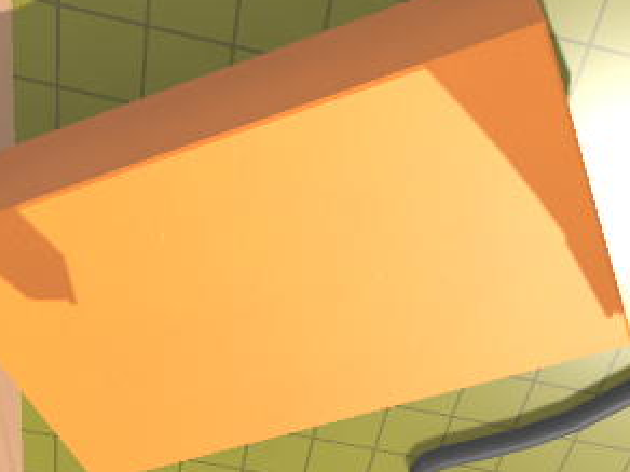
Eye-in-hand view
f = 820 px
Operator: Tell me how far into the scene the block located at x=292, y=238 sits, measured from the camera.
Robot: Roughly 11.7 centimeters.
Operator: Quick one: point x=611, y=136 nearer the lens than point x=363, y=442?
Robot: Yep.
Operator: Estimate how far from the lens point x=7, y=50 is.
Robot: Roughly 14.3 centimeters.
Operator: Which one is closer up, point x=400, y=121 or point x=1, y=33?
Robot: Point x=400, y=121.
